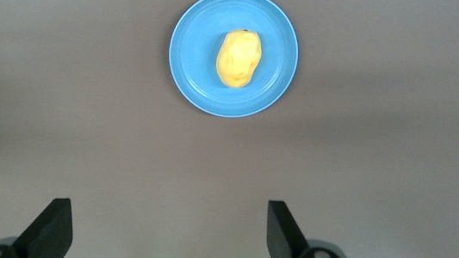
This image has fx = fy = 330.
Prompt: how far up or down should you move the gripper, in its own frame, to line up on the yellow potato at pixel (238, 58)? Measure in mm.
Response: You'd move 62 mm up.

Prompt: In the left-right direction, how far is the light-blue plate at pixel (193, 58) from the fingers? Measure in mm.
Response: Looks like 12 mm to the right.

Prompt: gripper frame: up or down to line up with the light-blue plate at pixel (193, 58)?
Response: The gripper should go up.

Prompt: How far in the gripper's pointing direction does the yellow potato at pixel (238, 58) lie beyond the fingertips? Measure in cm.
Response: About 33.0 cm.

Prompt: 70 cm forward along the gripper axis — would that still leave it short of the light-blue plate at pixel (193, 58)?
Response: No

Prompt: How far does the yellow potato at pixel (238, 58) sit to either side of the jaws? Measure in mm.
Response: It's 78 mm to the right.

